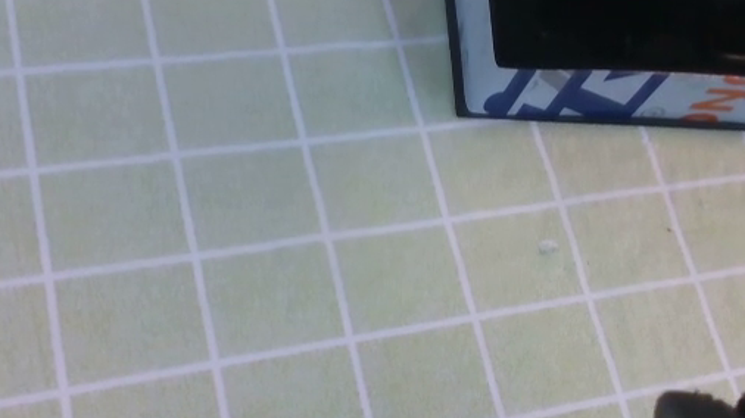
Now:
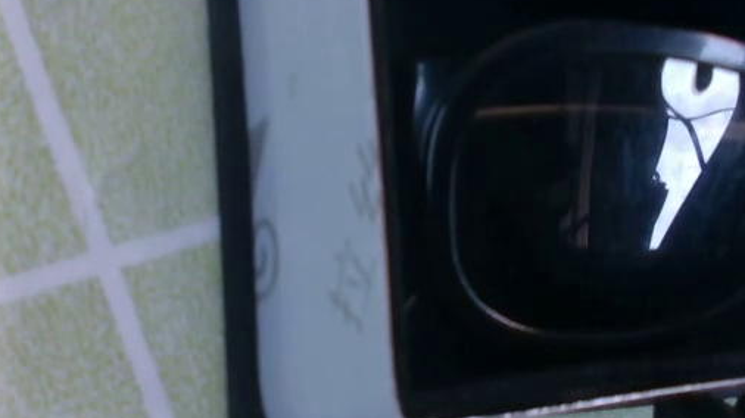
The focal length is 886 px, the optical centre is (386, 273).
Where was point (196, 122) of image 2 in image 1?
[439, 3]
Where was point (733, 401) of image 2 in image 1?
on the gripper
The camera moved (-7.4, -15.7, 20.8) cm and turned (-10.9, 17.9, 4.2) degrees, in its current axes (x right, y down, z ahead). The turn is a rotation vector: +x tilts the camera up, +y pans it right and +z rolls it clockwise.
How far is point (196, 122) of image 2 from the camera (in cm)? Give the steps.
In image 1: (439, 3)
Lens distortion: small
With the camera's turn undone = (439, 3) rotated by (10.9, -17.9, -4.2) degrees = (119, -203)
Shift in y = -203 − 122 = -325 px
Pixels from centre = -203 − 273 = -476 px
Depth = (focal length × move down − pixels from centre × move ahead) ÷ shift = (886 × (-15.7) − (-476) × 20.8) ÷ (-325) = (-13910.2 − (-9900.8)) ÷ (-325) = -4009.4 ÷ (-325) = 12.3 cm
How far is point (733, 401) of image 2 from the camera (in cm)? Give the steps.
In image 1: it moves with the camera, so can't triangulate
Depth by eye ≈ 11.3 cm
